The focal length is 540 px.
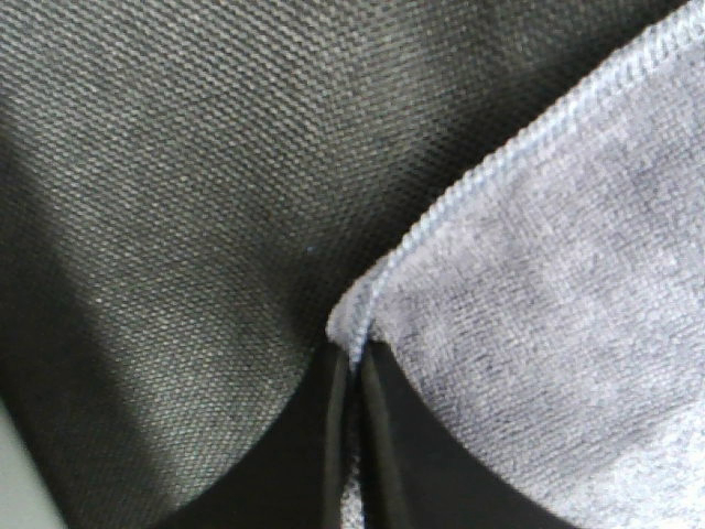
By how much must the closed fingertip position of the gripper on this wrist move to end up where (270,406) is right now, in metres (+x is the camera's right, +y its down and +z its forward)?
(-0.019, 0.008, 0.012)

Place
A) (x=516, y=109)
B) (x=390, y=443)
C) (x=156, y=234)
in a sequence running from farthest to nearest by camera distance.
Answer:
1. (x=156, y=234)
2. (x=516, y=109)
3. (x=390, y=443)

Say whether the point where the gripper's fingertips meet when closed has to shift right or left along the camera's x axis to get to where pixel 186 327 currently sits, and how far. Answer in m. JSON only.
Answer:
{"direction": "left", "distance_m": 0.039}

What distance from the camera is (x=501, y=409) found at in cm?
11.8

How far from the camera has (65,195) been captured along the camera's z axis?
0.124 m

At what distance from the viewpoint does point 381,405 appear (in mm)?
90

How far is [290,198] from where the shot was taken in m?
0.115

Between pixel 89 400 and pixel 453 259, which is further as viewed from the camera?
pixel 89 400

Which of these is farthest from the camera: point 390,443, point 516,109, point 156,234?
point 156,234

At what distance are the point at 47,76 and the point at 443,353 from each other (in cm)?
10.3

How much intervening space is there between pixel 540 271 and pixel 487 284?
0.011m

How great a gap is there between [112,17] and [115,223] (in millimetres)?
44

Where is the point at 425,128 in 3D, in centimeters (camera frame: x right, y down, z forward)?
(1.5, -2.2, 10.7)

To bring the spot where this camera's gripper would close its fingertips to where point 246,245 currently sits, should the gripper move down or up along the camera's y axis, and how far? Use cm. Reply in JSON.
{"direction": "up", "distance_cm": 3.1}

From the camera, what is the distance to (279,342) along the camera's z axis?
126 millimetres

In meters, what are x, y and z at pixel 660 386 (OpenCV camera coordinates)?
(0.064, 0.030, 0.114)

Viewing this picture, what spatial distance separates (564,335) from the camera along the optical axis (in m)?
0.114

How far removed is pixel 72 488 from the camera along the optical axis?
5.87 inches

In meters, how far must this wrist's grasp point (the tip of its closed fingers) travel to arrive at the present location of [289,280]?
0.027

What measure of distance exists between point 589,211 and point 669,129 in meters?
0.020

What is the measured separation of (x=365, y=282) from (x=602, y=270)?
0.158 feet

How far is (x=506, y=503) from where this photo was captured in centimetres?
6.4

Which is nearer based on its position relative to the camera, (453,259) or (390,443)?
(390,443)

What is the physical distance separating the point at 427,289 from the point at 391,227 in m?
0.015

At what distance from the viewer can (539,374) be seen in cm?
11.6

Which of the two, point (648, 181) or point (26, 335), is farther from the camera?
point (26, 335)

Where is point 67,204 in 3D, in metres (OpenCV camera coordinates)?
(-0.064, -0.008, 0.125)
